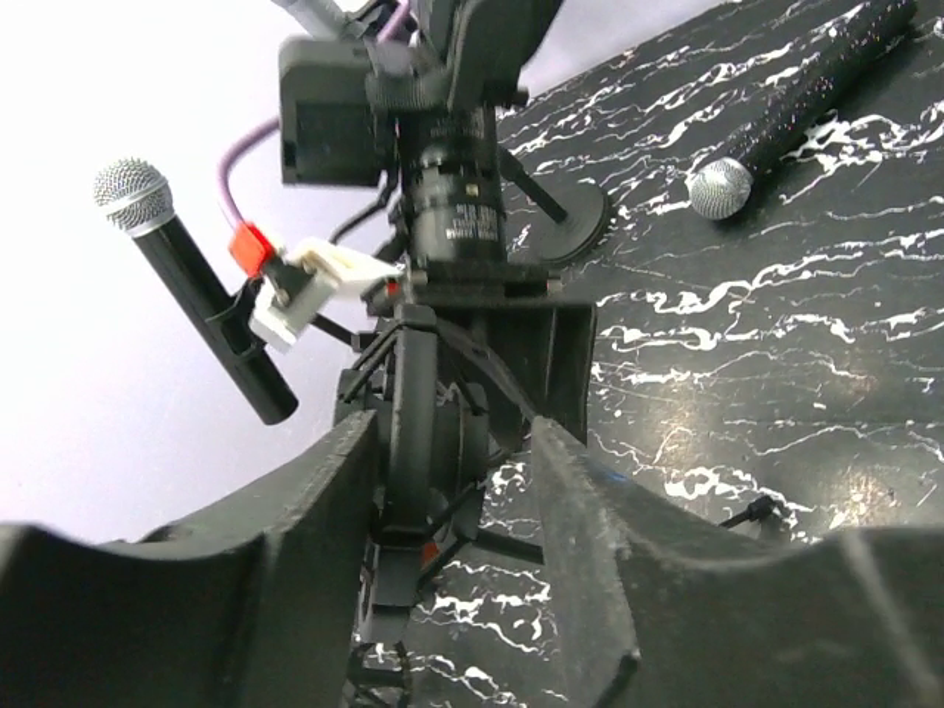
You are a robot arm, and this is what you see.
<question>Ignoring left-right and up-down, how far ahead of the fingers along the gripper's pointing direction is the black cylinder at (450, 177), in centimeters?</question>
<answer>18.3 cm</answer>
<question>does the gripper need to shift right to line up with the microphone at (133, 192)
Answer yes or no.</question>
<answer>no</answer>
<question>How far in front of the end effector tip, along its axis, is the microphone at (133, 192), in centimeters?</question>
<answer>25.3 cm</answer>
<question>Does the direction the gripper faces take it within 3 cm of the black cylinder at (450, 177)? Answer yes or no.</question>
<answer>no</answer>
